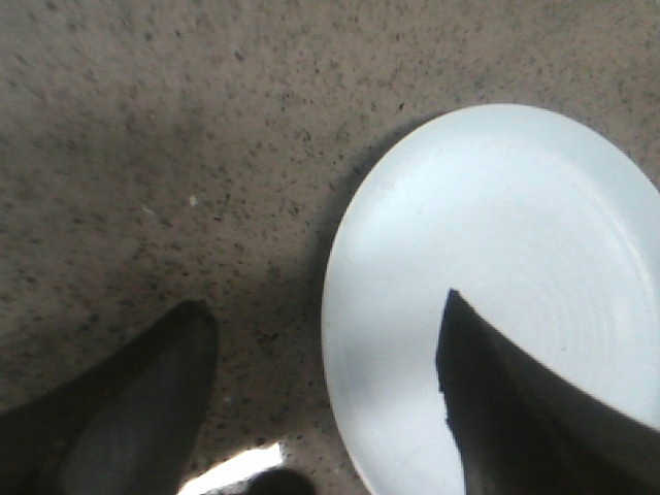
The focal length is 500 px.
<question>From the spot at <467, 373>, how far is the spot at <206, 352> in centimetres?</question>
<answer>6.0</answer>
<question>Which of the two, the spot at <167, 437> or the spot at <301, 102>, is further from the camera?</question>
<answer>spot at <301, 102></answer>
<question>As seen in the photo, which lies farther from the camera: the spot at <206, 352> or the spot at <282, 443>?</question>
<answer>spot at <282, 443></answer>
